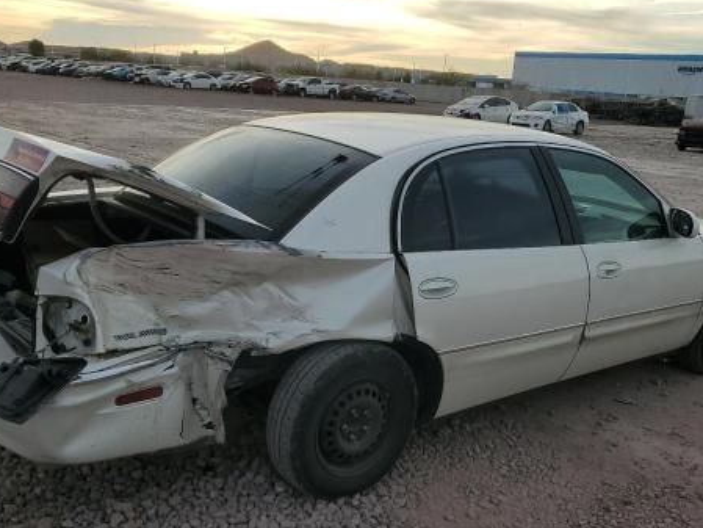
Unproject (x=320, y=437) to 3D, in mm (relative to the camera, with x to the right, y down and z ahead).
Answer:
(-128, 712, 3216)

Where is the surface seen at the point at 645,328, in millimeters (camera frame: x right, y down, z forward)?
(1683, 367, 4517)

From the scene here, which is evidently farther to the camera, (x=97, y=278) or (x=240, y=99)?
(x=240, y=99)

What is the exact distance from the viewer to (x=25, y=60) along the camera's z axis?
78919 mm

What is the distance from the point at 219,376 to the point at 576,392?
2635 mm

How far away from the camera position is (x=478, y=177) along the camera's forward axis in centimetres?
381

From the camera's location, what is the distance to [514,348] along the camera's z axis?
379 cm

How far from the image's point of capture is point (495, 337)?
3.67 m

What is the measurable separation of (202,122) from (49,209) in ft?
75.8

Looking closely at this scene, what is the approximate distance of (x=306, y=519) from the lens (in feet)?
10.6

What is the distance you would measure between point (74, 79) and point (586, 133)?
151 feet

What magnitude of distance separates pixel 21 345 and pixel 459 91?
250 ft

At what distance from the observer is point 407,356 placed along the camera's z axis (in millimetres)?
3498

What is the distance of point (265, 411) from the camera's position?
12.3 ft

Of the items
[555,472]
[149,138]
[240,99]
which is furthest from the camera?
[240,99]

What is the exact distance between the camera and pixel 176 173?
13.2 feet

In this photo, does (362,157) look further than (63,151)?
Yes

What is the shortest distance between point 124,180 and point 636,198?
300cm

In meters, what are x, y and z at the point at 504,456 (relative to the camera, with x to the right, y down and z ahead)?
(0.77, 0.96, 3.93)

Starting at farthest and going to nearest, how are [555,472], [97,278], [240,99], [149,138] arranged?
[240,99], [149,138], [555,472], [97,278]

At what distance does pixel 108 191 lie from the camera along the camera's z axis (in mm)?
4029

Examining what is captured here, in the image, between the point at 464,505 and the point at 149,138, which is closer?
the point at 464,505

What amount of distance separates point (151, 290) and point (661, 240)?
3.02 metres
